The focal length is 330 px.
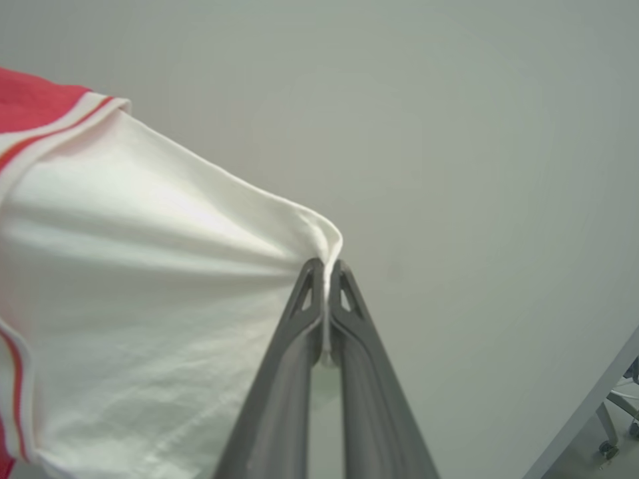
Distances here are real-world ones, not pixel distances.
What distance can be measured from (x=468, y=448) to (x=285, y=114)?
46.8 centimetres

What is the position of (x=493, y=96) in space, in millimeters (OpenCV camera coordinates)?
(157, -129, 292)

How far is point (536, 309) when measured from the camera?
14.33 inches

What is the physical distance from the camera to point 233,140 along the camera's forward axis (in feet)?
0.989

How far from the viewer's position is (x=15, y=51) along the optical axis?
278mm

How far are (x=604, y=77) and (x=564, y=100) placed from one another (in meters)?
0.041

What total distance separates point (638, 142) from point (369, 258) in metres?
0.279

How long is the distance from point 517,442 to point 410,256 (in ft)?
1.019

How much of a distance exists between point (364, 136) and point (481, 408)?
1.183 feet

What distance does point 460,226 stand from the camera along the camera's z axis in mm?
330

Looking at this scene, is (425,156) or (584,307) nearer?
(425,156)

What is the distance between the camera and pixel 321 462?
1.430ft

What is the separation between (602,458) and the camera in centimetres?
136.0

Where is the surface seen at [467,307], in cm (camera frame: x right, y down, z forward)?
(16.6, 7.6, 36.5)

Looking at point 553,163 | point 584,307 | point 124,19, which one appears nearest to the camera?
point 124,19

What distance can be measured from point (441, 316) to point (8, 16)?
1.691ft

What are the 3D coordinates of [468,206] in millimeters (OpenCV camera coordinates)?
(148, -33, 323)

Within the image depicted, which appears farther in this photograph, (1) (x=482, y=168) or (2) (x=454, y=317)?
(2) (x=454, y=317)

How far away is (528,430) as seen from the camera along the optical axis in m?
0.416

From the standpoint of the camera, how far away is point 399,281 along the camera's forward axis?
354mm

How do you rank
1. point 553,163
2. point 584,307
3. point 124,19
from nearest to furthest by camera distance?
point 124,19 → point 553,163 → point 584,307

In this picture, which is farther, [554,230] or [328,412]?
[328,412]

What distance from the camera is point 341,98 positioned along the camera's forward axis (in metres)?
0.292
